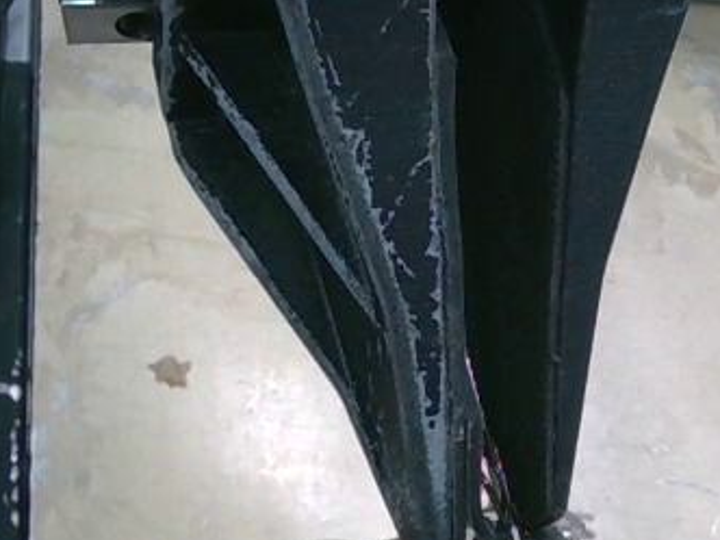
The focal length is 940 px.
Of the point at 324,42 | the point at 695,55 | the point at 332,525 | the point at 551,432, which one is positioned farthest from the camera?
the point at 695,55

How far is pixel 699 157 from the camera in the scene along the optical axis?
19.82 inches

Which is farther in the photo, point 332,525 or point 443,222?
point 332,525

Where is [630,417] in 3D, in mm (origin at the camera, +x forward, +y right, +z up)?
(415, 123, -67)

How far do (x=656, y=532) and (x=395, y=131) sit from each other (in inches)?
13.16

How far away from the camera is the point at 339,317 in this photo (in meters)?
0.143

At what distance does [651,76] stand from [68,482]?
32.4 cm

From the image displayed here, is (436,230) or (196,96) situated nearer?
(436,230)

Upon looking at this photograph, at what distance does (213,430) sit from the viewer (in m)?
0.396

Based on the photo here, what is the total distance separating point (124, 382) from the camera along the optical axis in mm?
405

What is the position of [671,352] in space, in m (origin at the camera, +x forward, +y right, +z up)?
(0.436, 0.150, -0.039)

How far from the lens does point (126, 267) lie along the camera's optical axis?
434 millimetres

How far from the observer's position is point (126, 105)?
1.578 ft

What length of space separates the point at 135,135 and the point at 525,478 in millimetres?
377

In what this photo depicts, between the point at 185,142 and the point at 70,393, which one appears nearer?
the point at 185,142

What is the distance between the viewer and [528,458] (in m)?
0.126

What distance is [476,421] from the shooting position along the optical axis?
0.125 meters

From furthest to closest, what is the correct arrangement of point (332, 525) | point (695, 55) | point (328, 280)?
point (695, 55), point (332, 525), point (328, 280)

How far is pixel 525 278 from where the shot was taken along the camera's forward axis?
118mm

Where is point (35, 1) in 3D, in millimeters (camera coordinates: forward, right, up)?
(508, -155, 131)

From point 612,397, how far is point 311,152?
0.320 metres

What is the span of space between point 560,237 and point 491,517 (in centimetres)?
4.4

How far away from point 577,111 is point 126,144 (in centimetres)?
38.5
